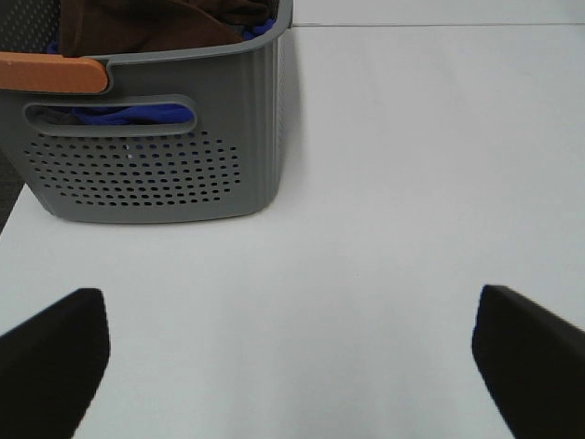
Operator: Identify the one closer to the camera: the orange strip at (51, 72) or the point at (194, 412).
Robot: The orange strip at (51, 72)
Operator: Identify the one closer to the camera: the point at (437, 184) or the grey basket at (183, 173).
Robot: The grey basket at (183, 173)
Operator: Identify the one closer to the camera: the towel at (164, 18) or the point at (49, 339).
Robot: The point at (49, 339)
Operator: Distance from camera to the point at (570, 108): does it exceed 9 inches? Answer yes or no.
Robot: Yes
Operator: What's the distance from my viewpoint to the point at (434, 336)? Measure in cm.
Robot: 37.7 centimetres
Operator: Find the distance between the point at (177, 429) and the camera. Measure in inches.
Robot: 13.2 inches
